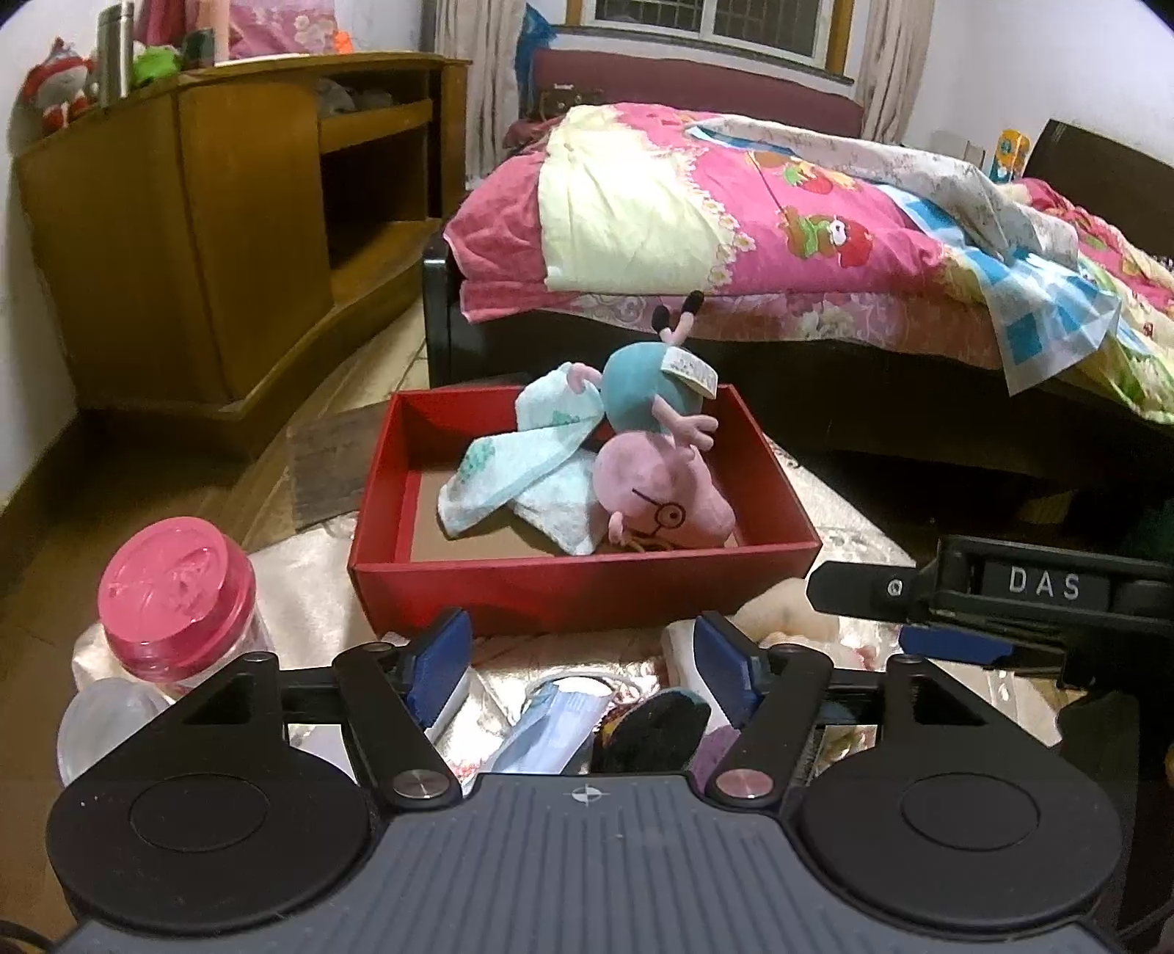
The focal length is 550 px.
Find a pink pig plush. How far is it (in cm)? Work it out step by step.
Pixel: (658, 492)
Edges: (594, 490), (716, 488)
Size in the image = √((716 - 594)² + (490 - 488)²) = 122 px
Real size ≈ 8.6 cm
Distance = focal length × real size / size in the image = 550 × 8.6 / 122 = 38.8 cm
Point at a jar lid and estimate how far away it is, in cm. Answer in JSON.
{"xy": [177, 591], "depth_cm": 18.0}
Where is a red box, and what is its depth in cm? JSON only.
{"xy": [605, 591], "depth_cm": 32.0}
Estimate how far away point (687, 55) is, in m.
2.13
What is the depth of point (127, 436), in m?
0.75
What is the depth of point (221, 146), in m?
0.50
